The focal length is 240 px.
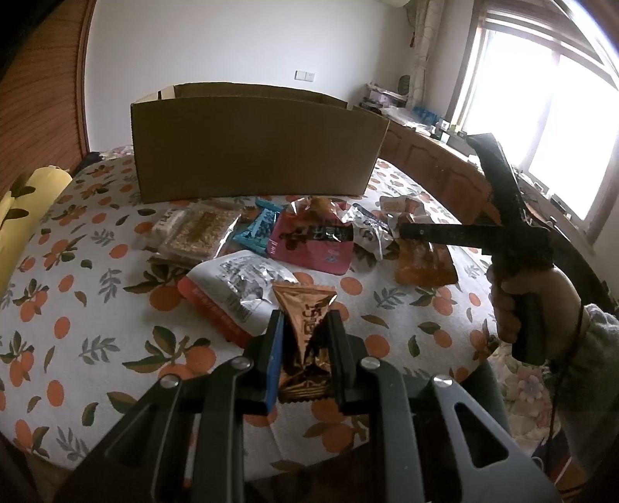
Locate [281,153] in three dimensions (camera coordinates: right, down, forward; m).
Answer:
(-0.029, -0.118, 0.250)

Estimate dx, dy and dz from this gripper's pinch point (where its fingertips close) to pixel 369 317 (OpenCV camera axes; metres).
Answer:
(0.050, 0.014, 0.053)

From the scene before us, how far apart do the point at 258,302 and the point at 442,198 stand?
1.534 meters

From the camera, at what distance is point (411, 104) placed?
1625 mm

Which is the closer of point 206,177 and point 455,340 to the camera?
point 455,340

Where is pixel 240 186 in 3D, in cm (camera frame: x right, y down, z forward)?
(-7.8, -8.3, 26.4)

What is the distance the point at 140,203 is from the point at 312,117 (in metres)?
0.224

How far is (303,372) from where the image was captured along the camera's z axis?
0.095 metres

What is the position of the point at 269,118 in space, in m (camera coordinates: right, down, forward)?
(-0.040, -0.143, 0.213)

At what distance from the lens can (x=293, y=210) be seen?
0.222m

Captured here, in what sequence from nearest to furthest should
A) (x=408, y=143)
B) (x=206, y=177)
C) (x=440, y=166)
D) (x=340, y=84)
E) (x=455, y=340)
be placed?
1. (x=455, y=340)
2. (x=206, y=177)
3. (x=440, y=166)
4. (x=408, y=143)
5. (x=340, y=84)

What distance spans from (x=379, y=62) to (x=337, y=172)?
2287mm

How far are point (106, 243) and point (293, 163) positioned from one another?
226 millimetres

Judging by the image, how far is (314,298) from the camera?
0.407 feet

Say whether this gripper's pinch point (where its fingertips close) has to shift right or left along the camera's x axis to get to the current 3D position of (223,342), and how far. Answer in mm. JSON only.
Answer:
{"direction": "left", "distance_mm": 55}

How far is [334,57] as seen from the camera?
4.977 feet

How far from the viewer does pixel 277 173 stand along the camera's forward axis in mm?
269

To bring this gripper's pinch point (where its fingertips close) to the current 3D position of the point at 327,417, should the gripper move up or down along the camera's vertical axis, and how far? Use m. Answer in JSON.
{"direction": "down", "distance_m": 0.062}

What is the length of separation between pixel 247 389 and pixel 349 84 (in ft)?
7.806

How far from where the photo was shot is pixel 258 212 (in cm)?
23.3

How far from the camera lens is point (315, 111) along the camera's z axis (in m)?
0.223

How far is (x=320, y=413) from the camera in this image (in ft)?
0.396

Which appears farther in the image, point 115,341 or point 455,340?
point 455,340

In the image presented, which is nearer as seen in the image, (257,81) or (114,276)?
(114,276)

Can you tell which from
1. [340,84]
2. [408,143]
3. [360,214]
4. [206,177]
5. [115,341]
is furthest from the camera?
[340,84]

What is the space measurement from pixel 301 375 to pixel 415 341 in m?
0.122

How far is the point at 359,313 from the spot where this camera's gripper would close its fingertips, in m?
0.070
